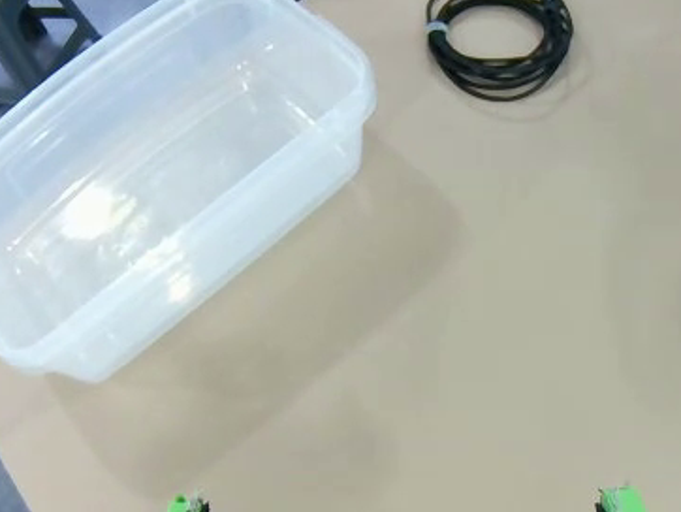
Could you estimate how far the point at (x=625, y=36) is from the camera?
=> 24.3 inches
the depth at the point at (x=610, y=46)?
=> 24.1 inches
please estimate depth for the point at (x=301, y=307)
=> 20.6 inches
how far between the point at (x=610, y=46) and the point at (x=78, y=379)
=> 22.5 inches
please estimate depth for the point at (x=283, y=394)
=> 19.5 inches
